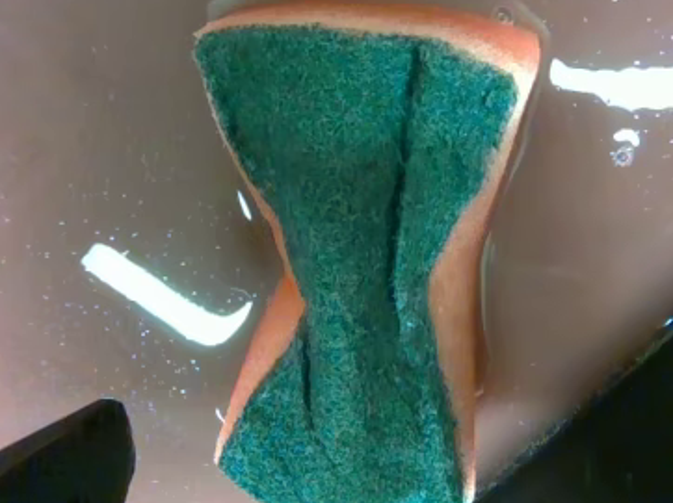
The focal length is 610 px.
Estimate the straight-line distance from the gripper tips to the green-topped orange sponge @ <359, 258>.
~29 millimeters.
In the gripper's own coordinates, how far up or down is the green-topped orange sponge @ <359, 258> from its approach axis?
Up by 24 millimeters.
